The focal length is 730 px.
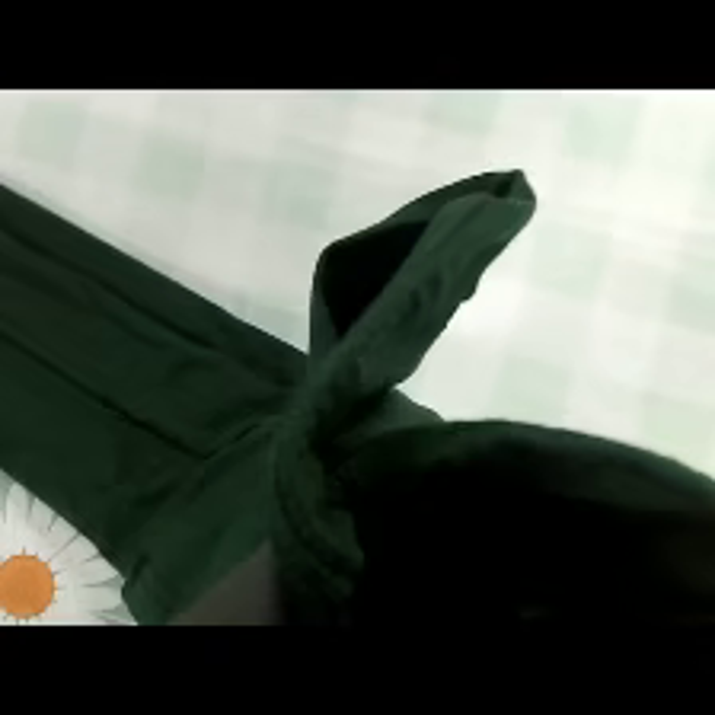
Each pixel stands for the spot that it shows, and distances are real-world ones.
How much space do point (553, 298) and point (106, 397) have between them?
0.854 feet

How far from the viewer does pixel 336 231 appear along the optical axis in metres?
0.43

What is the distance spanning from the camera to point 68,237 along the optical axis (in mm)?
435

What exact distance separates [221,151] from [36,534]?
0.25 metres

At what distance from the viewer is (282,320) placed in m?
0.43

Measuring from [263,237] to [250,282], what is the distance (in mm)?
28

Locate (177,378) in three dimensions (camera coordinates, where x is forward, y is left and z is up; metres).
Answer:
(0.419, 0.076, 0.011)

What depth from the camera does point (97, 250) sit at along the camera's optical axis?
0.43 m

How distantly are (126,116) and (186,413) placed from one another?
18.7 centimetres

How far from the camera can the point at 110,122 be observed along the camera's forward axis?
0.45m

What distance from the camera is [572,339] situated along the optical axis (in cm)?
41.3

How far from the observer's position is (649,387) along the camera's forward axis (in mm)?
408

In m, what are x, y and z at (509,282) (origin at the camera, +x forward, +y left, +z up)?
(0.417, -0.113, 0.066)

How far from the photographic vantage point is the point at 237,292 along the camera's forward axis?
433 millimetres

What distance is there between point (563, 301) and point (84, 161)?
0.30 meters

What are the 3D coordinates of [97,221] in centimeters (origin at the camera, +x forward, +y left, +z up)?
(44.4, 12.9, 10.6)

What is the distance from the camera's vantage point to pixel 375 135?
1.408 feet

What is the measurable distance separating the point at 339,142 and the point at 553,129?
122 mm
